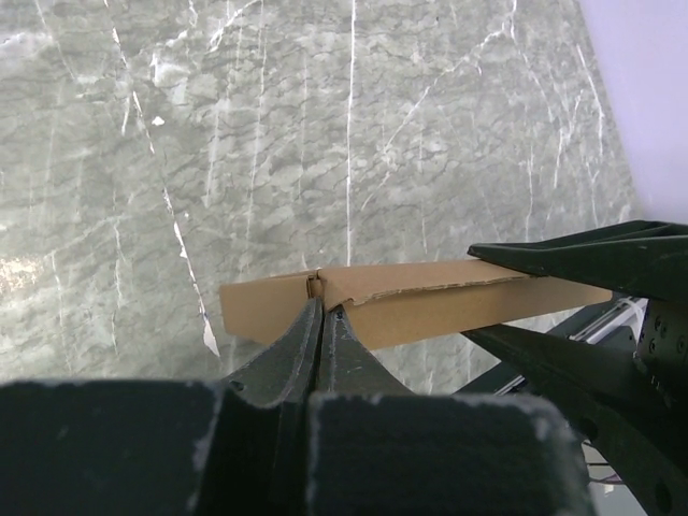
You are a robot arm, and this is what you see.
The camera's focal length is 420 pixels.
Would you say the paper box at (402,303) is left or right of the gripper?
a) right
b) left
a) right
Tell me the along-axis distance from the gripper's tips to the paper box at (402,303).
0.5in
